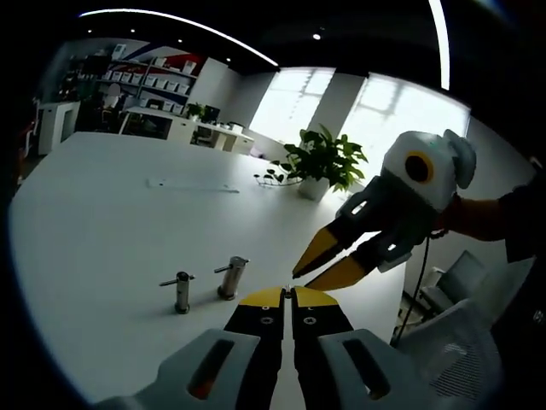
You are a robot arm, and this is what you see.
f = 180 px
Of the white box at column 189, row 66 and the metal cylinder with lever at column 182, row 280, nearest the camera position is the metal cylinder with lever.
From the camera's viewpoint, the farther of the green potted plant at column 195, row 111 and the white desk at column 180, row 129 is the green potted plant.
